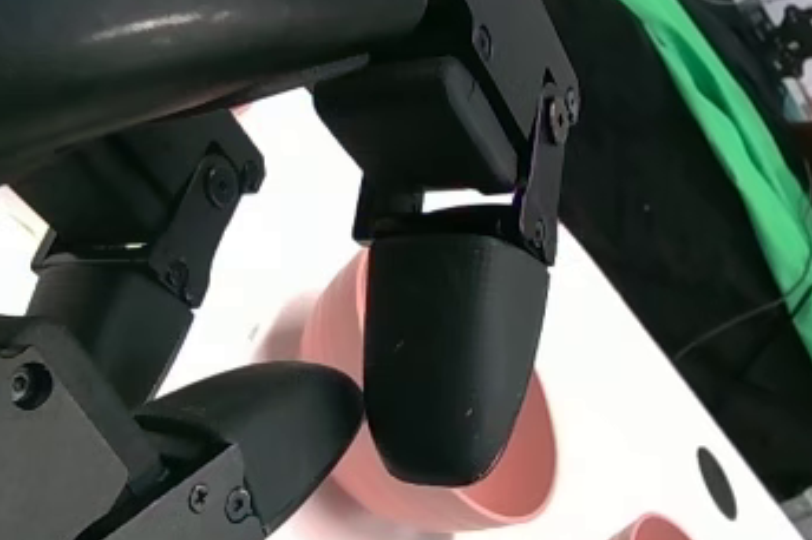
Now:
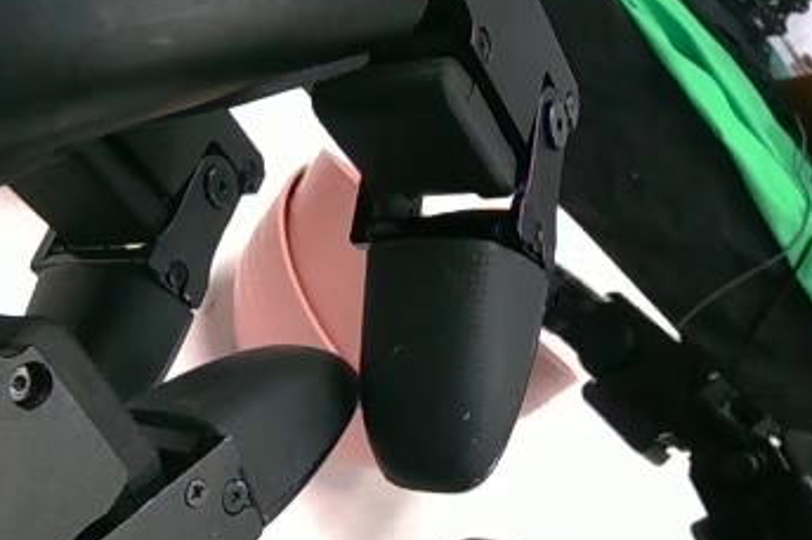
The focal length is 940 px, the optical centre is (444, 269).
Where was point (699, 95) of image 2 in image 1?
[717, 137]
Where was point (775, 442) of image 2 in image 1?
moved
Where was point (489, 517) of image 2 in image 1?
out of view
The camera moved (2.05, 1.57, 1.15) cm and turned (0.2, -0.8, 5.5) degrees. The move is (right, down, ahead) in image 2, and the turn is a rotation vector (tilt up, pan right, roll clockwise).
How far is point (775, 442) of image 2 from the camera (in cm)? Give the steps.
In image 1: it moved, so can't triangulate
Estimated depth: about 23.2 cm
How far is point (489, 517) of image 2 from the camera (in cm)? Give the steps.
In image 1: out of view, so can't triangulate
Estimated depth: about 39.0 cm
